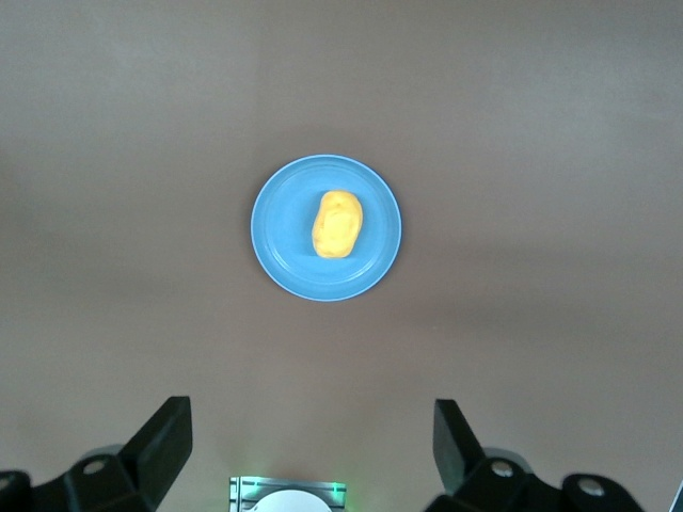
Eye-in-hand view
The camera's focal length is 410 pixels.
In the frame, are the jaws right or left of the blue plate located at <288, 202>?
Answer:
right
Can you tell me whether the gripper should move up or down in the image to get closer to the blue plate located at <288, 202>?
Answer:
up
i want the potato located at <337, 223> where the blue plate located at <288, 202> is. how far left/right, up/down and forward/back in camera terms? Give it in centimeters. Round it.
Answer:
left: 7 cm, up: 3 cm, forward: 4 cm
